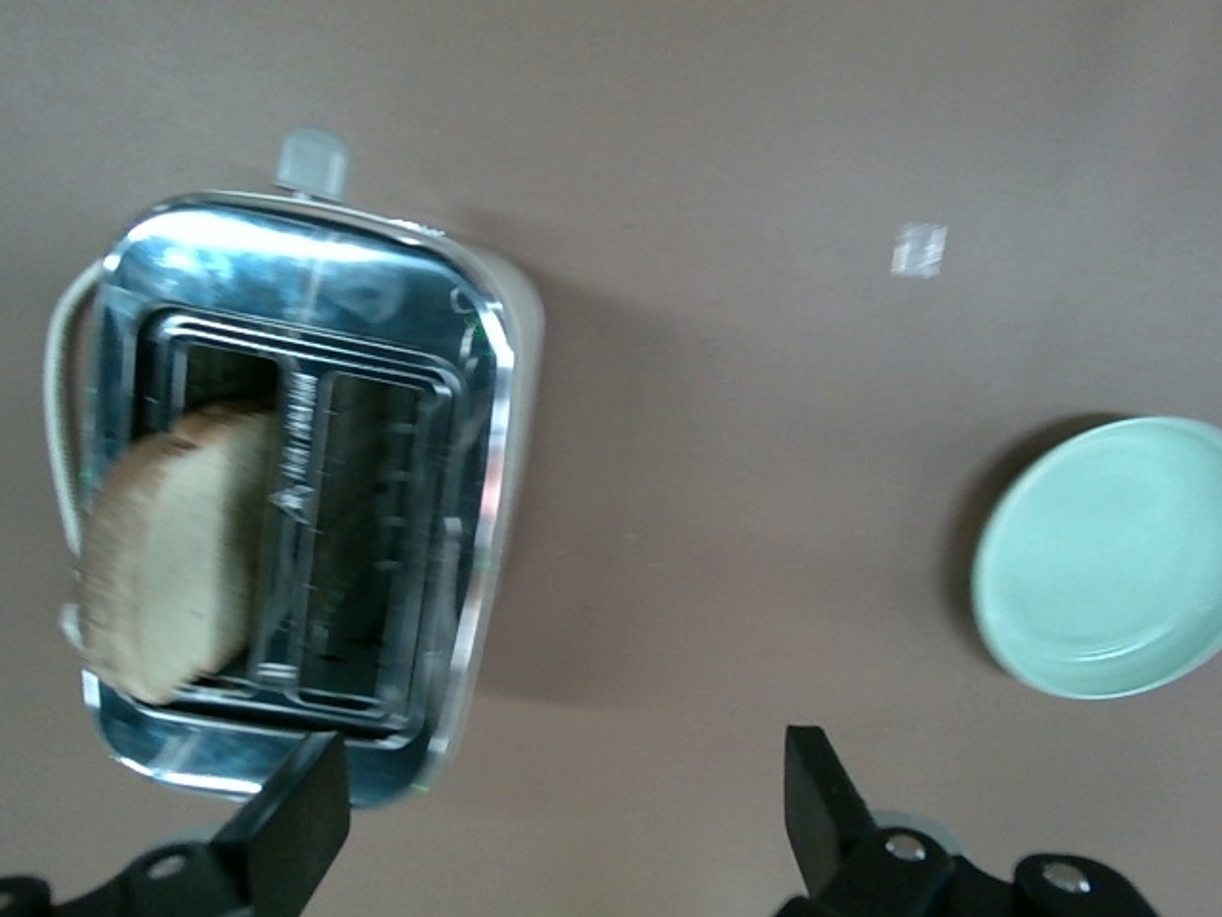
Prompt: what length is the slice
[cm] A rough figure will do. Spell it out.
Response: Ten centimetres

Prompt: Which is nearer to the camera, would you say: the plate or the slice?
Response: The slice

